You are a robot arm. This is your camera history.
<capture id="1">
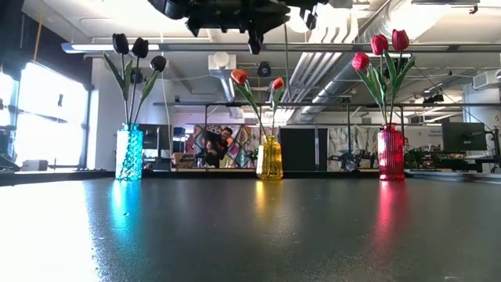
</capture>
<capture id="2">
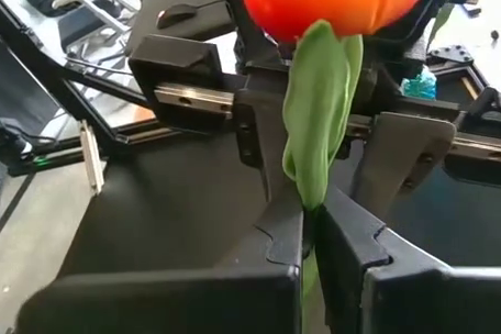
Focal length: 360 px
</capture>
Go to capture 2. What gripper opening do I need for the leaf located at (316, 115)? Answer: Roughly 0.7 inches
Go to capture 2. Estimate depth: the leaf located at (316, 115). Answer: Roughly 3.5 inches
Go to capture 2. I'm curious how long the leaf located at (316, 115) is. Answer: Roughly 1.6 inches
